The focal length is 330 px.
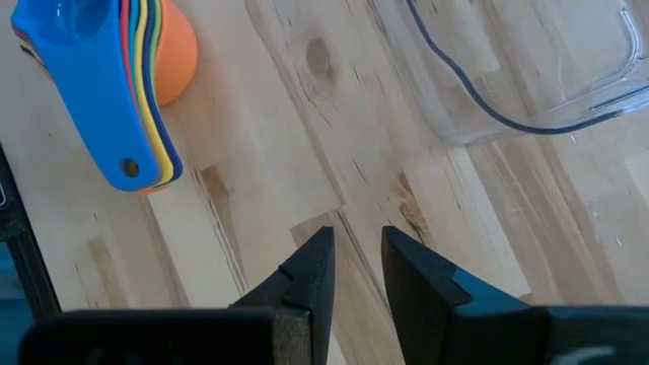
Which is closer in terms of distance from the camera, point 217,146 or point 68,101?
point 68,101

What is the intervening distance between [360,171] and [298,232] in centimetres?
6.0

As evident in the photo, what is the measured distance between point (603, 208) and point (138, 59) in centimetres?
29.6

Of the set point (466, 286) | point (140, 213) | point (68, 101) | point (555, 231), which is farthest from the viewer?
point (140, 213)

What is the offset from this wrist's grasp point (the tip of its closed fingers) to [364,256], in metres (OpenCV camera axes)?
(0.013, 0.031, 0.116)

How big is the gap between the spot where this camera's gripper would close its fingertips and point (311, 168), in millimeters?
127

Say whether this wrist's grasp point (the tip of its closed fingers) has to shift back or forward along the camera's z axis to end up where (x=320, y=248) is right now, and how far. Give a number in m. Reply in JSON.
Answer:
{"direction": "back", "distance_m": 0.024}

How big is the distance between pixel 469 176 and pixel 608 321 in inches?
7.76

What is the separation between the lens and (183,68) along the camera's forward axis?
21.9 cm

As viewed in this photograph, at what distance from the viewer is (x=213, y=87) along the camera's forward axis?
0.239 metres

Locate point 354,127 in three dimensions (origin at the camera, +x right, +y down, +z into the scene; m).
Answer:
(0.016, -0.039, 0.229)

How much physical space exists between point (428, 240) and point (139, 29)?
0.700 feet

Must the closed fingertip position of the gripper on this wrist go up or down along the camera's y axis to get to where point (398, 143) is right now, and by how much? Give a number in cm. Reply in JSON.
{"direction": "up", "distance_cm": 4.6}

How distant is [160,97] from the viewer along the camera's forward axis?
0.734ft

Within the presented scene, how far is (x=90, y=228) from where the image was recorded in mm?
243

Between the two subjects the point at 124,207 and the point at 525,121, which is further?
the point at 124,207

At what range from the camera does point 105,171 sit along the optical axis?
17.7 centimetres

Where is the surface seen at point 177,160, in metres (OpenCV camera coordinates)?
(-0.090, -0.013, 0.194)

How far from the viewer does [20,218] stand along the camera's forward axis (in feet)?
0.804

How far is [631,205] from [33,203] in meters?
0.422

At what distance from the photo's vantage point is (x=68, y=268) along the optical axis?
24.3 centimetres

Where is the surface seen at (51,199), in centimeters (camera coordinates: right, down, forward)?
(-21.2, 1.2, 24.7)

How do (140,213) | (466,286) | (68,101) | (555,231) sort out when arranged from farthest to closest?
(140,213), (555,231), (68,101), (466,286)

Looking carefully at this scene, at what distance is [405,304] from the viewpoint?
0.273 ft

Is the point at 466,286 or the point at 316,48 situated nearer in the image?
the point at 466,286

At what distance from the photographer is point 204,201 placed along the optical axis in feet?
0.775

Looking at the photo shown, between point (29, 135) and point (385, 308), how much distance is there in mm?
296
